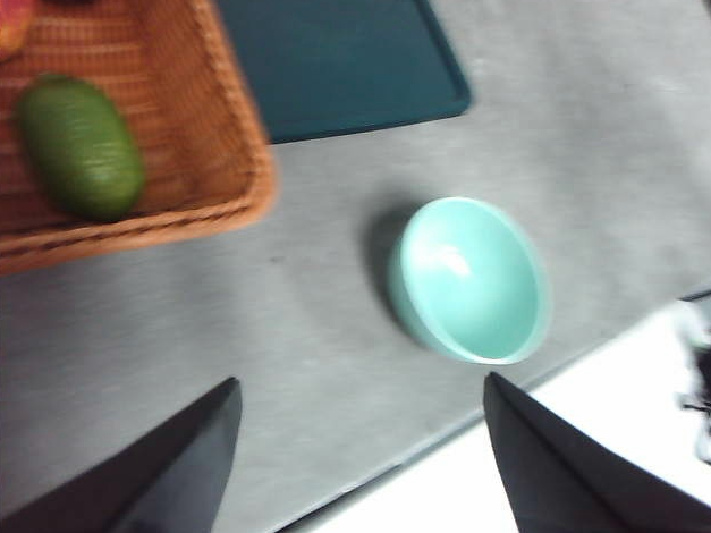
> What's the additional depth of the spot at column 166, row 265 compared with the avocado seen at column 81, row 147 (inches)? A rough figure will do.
2 in
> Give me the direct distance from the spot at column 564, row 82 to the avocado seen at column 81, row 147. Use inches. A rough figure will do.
20 in
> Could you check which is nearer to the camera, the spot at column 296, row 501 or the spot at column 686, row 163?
the spot at column 296, row 501
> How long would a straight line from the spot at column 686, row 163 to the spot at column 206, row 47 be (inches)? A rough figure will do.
24 in
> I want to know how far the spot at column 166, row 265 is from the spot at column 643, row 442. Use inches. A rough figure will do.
16 in
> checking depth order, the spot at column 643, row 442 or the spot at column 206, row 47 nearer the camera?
the spot at column 206, row 47
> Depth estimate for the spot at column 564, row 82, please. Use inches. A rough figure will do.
23 in
